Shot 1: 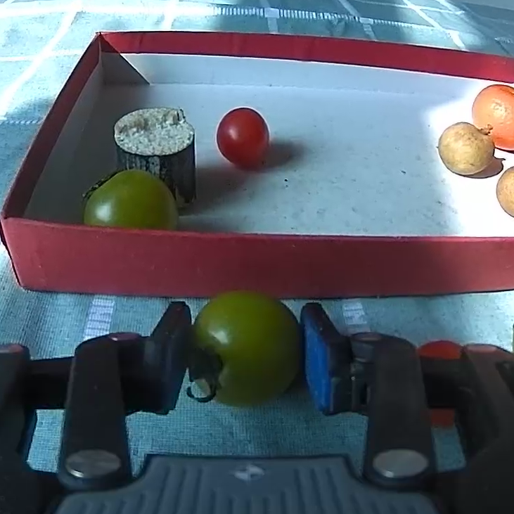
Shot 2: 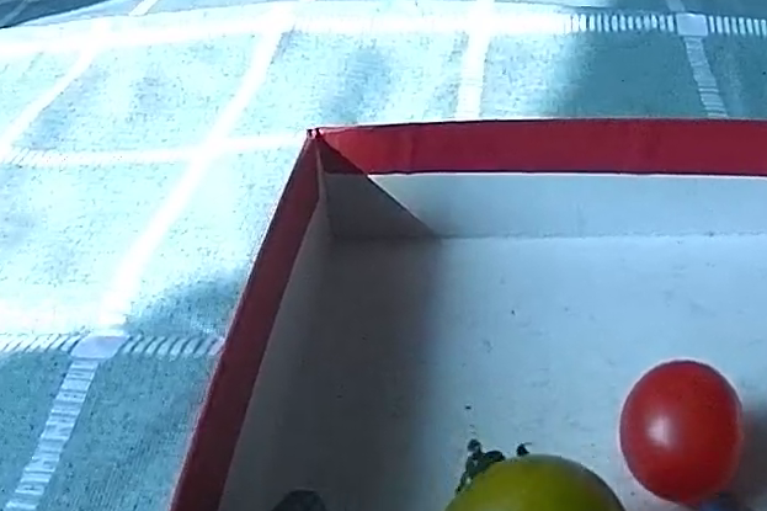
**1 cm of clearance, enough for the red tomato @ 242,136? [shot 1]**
Nope.

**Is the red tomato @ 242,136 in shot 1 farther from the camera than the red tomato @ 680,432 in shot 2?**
Yep.

